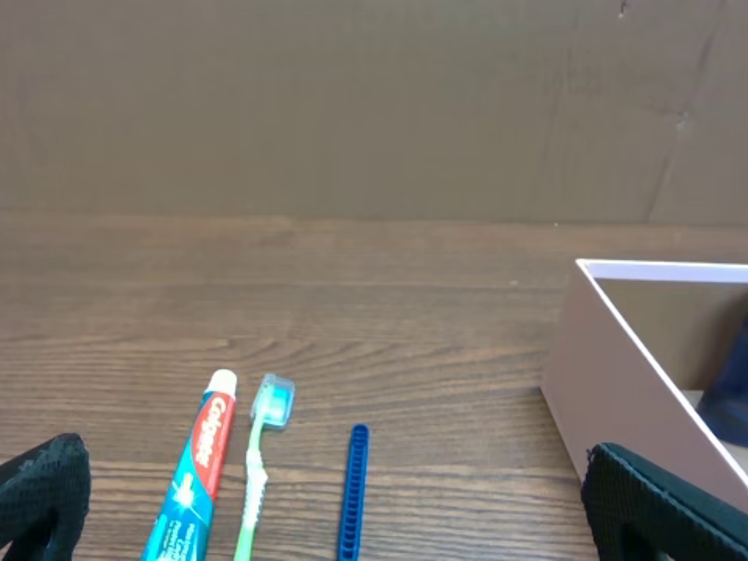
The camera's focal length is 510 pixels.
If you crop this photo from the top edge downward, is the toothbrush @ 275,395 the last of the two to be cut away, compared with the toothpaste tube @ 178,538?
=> no
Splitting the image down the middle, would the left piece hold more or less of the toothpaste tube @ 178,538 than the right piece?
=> more
